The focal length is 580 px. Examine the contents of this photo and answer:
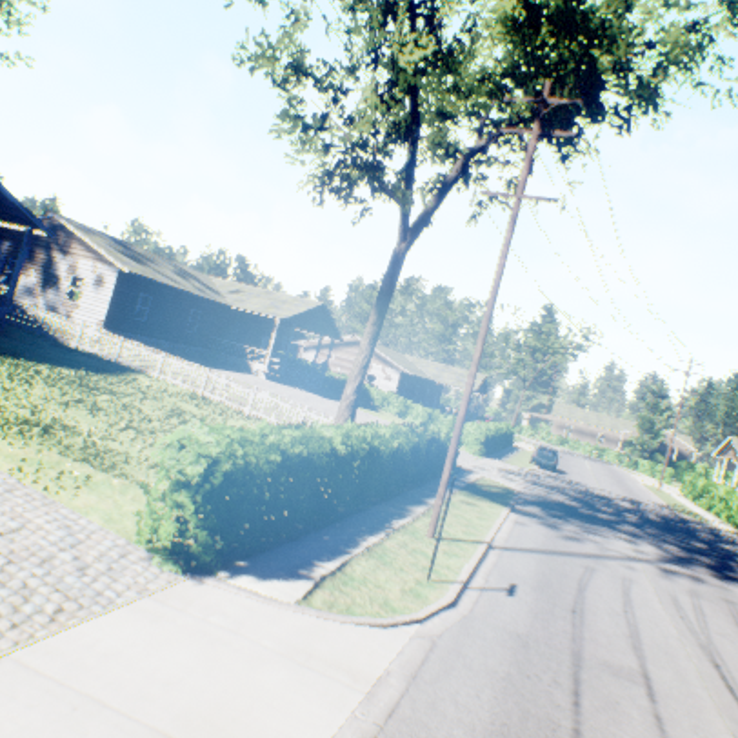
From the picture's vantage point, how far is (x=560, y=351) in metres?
68.6

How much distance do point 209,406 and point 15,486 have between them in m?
13.8

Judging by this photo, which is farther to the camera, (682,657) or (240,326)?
(240,326)

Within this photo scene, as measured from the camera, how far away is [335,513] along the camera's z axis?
13681mm

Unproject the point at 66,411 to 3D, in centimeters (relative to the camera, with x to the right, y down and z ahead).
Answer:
(-828, 117, 1616)

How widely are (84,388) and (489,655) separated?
15.4 metres

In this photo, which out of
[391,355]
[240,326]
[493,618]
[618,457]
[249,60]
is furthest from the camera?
[618,457]

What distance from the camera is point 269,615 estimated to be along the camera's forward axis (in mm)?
8302

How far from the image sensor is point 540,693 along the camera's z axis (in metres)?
8.16

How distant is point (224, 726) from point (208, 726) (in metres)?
0.16

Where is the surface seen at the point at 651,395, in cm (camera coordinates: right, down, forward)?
(3631, 339, 7395)

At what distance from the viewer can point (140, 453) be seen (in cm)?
1523

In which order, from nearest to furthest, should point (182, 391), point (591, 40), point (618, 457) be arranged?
point (591, 40)
point (182, 391)
point (618, 457)

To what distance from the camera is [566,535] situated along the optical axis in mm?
20123

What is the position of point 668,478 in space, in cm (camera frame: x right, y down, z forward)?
(3355, 1232, 6475)

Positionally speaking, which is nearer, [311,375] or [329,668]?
[329,668]

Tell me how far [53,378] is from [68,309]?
55.3ft

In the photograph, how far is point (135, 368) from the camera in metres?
26.7

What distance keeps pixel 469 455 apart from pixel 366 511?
78.3ft

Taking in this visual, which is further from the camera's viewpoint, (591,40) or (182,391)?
(182,391)

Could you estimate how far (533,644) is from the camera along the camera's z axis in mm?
9847

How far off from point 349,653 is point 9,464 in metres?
7.36

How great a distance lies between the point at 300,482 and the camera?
1216cm
